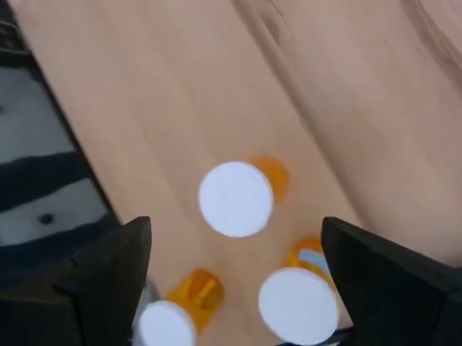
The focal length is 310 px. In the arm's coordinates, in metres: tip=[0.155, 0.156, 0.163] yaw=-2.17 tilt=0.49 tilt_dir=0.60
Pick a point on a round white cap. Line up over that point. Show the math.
Round white cap: at (166, 327)
Where the gripper would land: (307, 170)
Error right in the picture ≈ -0.079 m
Error up in the picture ≈ -0.110 m
Picture right, in the arm's axes = (cos(yaw), sin(yaw)) = (cos(-2.17), sin(-2.17)) = (-0.564, -0.826)
Picture up, in the arm's axes = (-sin(yaw), cos(yaw)) = (0.826, -0.564)
Move = error right × picture right + error up × picture up = -0.079 × (-0.564, -0.826) + (-0.110) × (0.826, -0.564) = (-0.046, 0.127) m
Goal = tip + move = (0.155, 0.156) + (-0.046, 0.127) = (0.109, 0.283) m
Length of the move = √((-0.046)² + 0.127²) = 0.135 m
Already lined up (within 0.02 m)? 0.135 ≥ 0.02, so no
